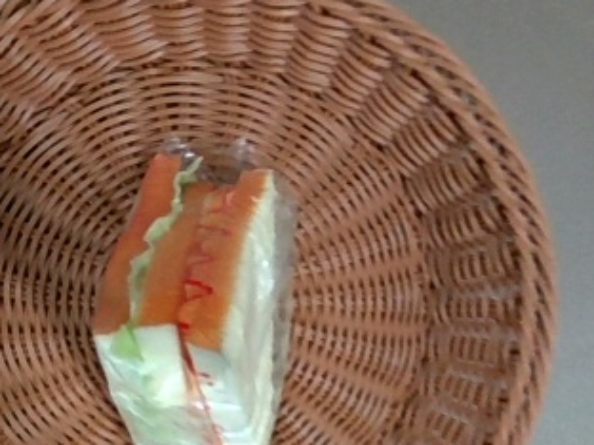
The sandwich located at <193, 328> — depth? 209mm
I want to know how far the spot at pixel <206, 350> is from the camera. 210mm
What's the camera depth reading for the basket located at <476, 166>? 302mm
